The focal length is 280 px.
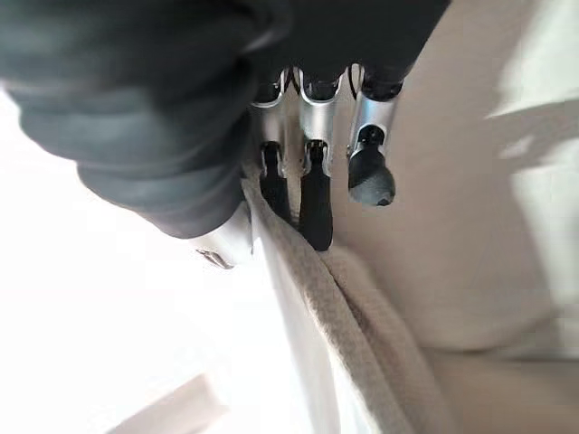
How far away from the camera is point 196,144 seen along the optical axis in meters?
0.07

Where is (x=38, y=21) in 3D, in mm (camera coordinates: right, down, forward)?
(-35, -31, 41)

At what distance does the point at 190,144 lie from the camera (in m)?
0.06

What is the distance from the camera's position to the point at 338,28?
2.65 inches

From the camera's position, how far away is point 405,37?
0.07 meters

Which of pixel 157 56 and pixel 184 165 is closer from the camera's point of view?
pixel 157 56

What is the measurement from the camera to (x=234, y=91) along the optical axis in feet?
0.21

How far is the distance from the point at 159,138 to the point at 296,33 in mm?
40

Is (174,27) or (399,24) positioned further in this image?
(399,24)

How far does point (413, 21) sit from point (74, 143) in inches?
3.21

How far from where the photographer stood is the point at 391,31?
70 millimetres

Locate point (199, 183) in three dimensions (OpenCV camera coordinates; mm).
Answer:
(-21, -13, 77)

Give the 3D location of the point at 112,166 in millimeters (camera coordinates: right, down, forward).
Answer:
(-37, -15, 66)

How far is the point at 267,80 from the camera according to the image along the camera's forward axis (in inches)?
3.17

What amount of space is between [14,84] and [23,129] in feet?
0.05

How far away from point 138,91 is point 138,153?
1.5 cm

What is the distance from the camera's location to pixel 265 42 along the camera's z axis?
6.2 centimetres

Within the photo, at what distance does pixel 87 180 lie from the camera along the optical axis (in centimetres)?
7.4

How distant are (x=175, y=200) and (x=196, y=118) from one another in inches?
1.06
